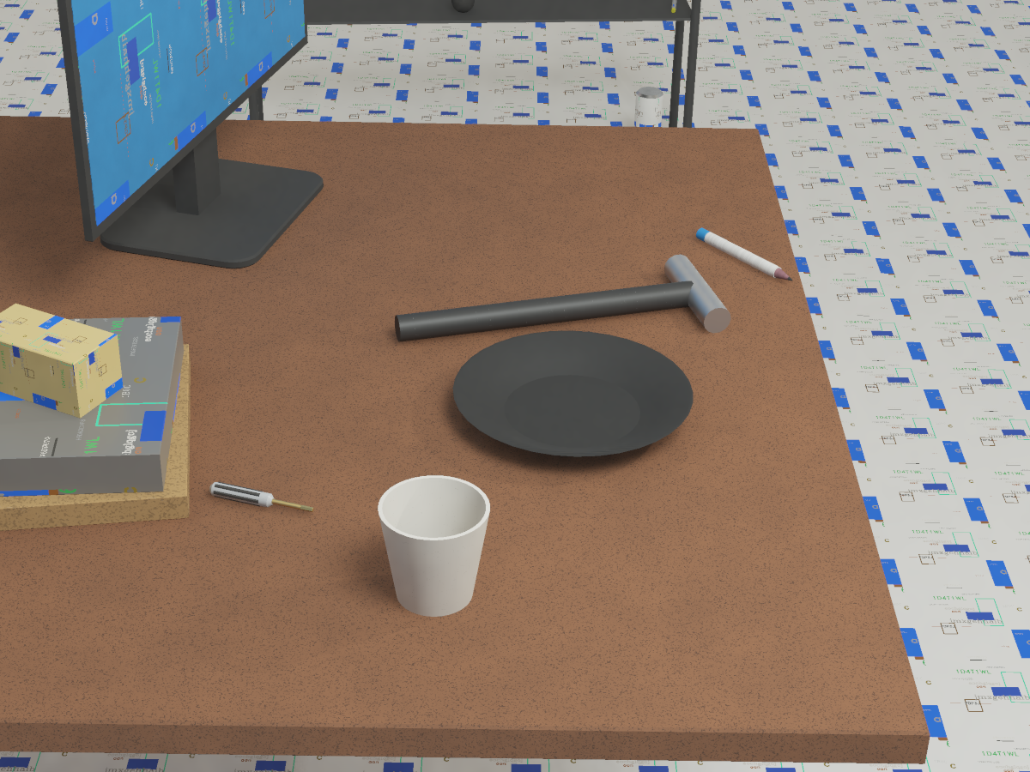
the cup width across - 0.2 feet
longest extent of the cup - 0.3 feet
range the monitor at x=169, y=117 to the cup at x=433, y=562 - 2.1 feet
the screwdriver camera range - 4.7 feet
